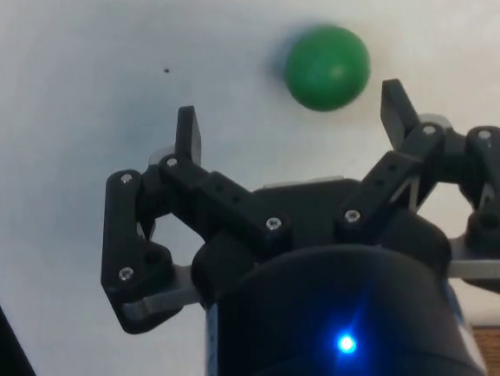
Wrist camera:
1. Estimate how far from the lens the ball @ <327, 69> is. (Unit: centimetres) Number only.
24.7
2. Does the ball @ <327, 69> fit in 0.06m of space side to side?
yes
